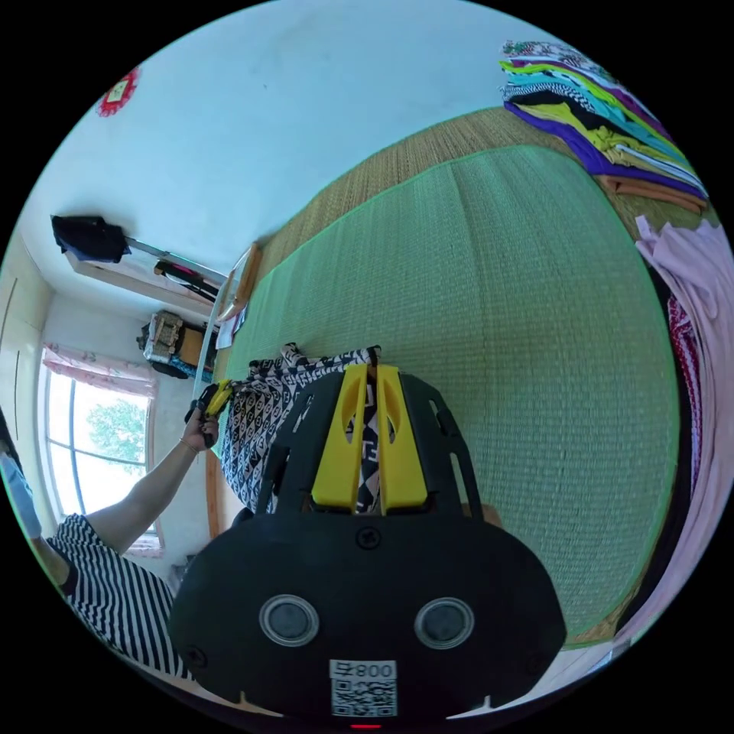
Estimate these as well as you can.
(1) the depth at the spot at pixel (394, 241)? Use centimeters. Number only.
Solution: 40.7
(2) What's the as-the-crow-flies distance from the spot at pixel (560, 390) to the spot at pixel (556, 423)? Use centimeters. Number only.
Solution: 3.8
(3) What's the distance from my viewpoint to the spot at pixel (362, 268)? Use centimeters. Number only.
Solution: 45.7
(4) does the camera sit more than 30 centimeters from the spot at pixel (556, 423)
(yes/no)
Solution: No
